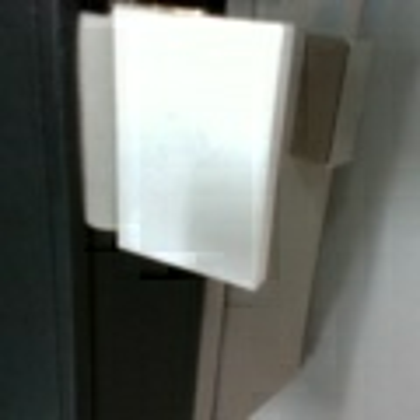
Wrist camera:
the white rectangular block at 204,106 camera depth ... 0.09 m.
